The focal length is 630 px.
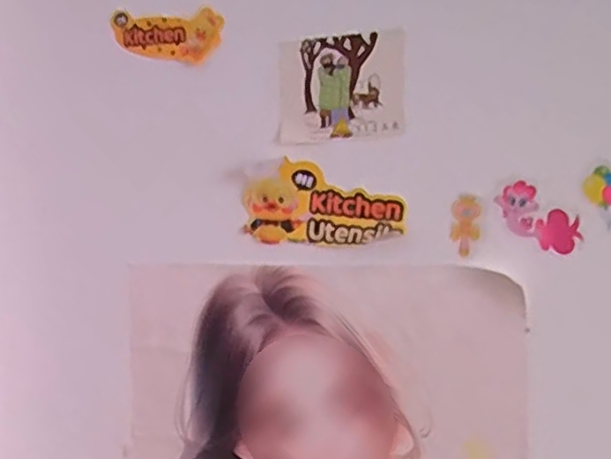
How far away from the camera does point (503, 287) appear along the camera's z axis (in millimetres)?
203

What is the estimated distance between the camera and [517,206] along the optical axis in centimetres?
20.4

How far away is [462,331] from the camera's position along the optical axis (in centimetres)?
21.0

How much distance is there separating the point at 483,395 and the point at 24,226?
207mm

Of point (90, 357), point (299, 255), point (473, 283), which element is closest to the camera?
point (473, 283)

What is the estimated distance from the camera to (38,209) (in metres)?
0.292

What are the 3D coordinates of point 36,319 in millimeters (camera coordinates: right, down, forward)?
(-122, 41, 288)

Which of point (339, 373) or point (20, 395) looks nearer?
point (339, 373)

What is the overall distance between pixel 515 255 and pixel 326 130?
0.251ft

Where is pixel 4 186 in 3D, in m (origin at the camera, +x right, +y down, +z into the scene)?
(-0.131, -0.019, 0.276)

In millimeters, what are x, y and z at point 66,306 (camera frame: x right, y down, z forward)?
(-113, 37, 301)

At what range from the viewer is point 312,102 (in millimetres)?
225

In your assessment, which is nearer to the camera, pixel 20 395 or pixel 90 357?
pixel 20 395

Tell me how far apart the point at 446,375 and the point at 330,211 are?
68mm

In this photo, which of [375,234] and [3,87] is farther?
[3,87]

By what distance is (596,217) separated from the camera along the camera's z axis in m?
0.197

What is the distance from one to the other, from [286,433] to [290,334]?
3.6 cm

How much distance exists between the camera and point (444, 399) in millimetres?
213

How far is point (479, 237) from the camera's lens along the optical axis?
208 millimetres

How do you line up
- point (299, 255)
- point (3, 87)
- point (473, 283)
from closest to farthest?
point (473, 283) < point (299, 255) < point (3, 87)

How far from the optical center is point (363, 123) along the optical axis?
0.720 ft

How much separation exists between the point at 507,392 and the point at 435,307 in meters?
0.035

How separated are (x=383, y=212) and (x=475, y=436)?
80 mm
